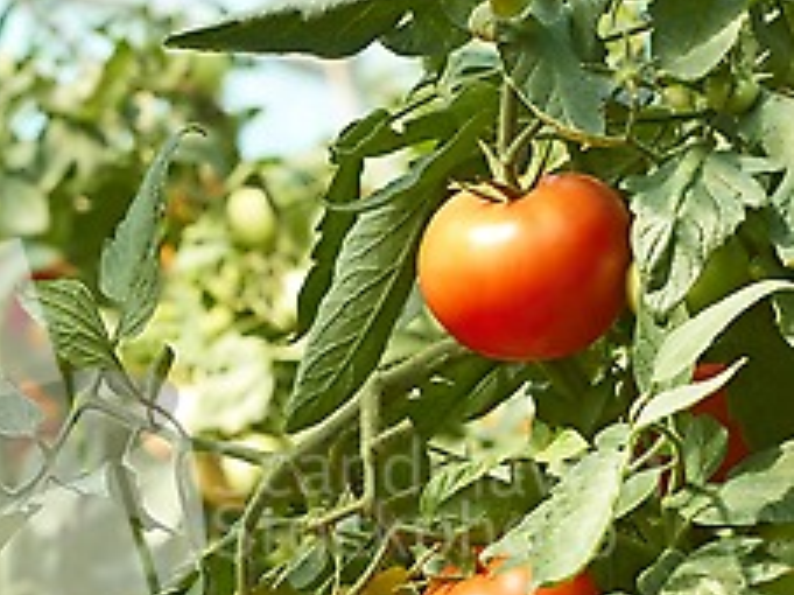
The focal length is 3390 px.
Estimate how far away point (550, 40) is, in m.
1.082
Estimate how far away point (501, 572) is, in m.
1.116
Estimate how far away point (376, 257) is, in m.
1.141
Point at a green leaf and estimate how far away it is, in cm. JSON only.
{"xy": [379, 267], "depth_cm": 114.2}
